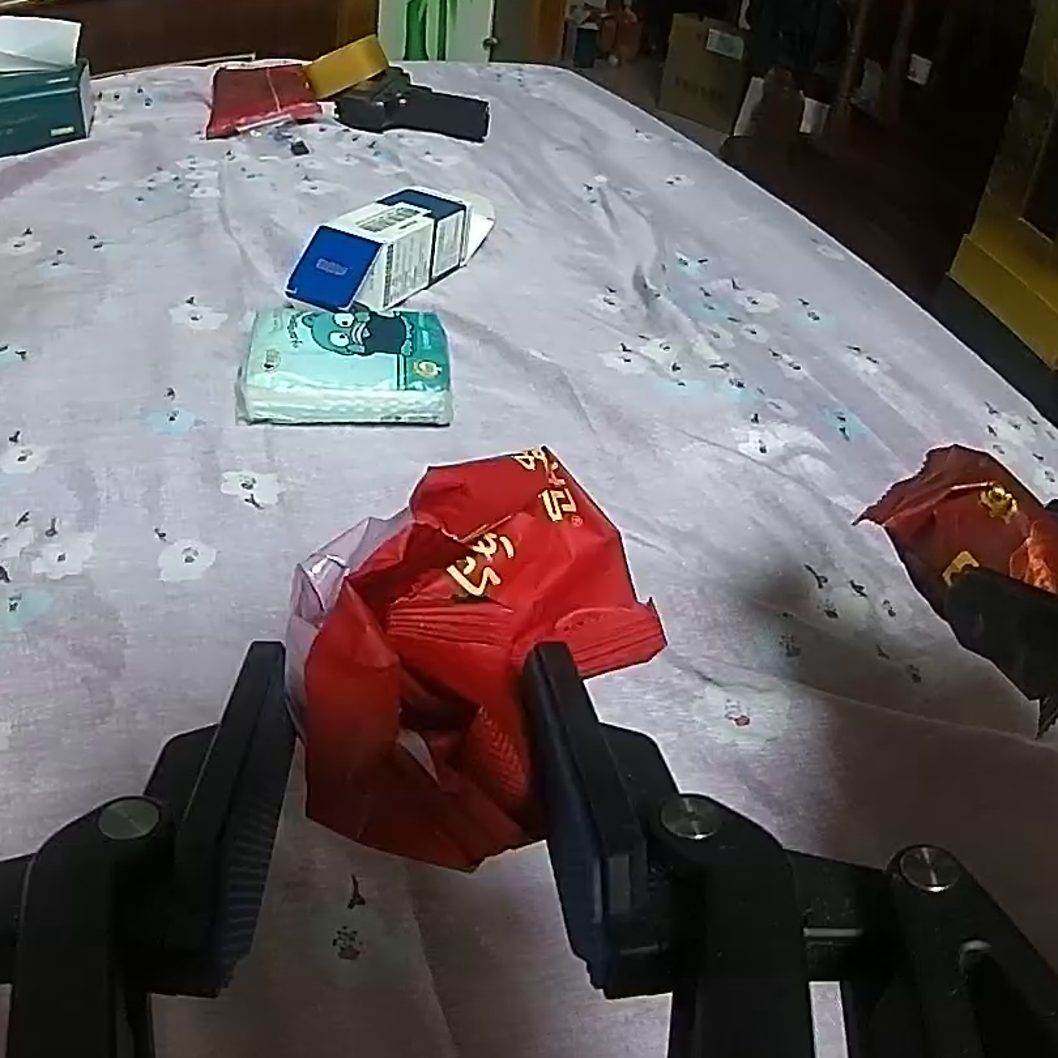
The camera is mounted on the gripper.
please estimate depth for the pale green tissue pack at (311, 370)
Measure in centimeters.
around 28.5 centimeters

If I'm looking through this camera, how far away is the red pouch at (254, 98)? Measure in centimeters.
around 58.1 centimeters

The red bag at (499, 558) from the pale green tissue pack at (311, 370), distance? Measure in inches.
around 6.6 inches

